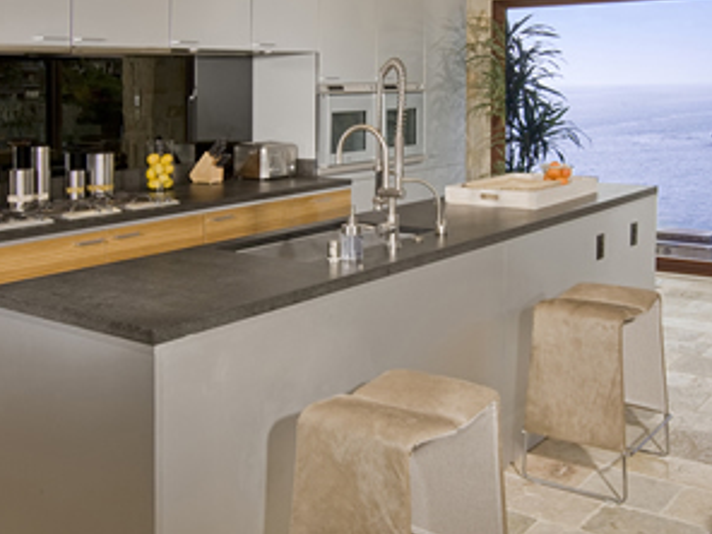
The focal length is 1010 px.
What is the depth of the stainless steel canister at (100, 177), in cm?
520.7
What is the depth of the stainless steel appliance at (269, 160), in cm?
627.3
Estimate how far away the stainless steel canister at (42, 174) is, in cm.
485.9
